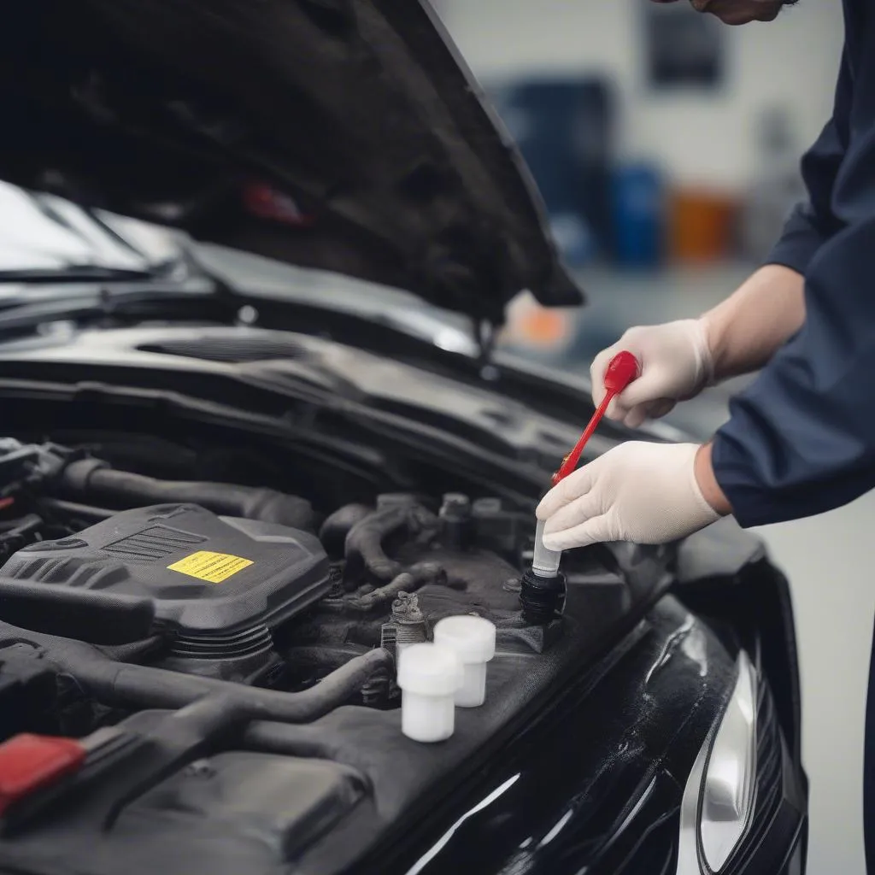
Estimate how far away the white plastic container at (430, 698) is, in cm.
77.0
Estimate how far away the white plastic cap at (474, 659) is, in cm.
83.3
